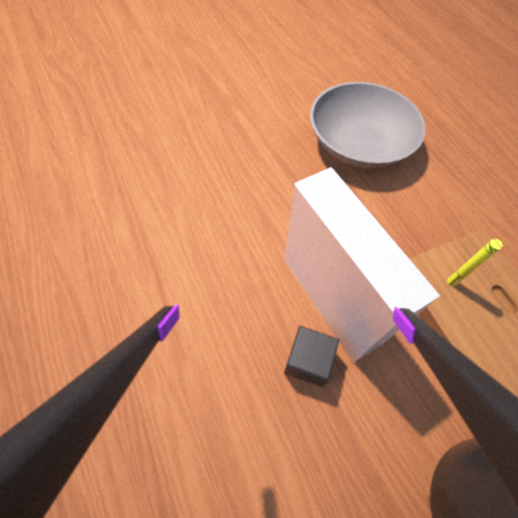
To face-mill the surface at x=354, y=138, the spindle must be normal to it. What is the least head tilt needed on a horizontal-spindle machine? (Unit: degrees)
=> 90 deg
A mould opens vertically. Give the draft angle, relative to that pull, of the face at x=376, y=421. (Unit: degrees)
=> 90 deg
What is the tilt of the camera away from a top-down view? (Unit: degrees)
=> 28 deg
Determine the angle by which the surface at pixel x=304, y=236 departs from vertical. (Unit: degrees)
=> 0 deg
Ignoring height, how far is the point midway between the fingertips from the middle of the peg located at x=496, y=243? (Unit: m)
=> 0.167 m
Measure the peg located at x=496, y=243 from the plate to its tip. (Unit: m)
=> 0.064 m
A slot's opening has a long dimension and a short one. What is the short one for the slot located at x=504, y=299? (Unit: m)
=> 0.012 m
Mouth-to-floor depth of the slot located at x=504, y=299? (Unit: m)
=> 0.005 m
